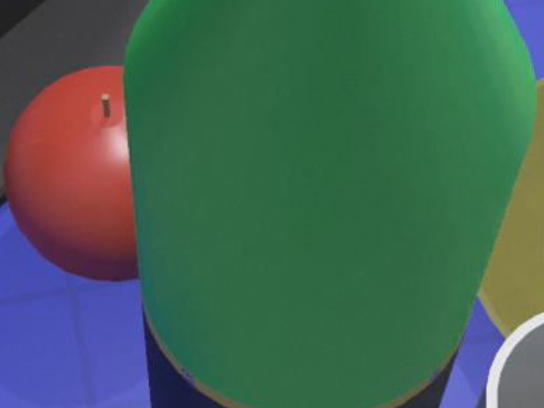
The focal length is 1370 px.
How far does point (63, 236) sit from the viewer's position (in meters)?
0.480

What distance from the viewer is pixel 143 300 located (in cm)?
34.8

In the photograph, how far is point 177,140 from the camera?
27.0 cm

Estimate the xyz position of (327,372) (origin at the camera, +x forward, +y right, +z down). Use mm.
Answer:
(310, 13, 38)

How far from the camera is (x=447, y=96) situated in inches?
10.14

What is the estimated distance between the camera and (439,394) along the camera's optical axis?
1.207 feet

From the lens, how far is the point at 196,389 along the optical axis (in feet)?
1.118

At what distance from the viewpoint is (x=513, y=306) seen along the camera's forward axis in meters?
0.509

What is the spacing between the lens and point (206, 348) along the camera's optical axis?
31.8 cm

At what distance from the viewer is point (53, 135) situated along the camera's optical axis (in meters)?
0.478
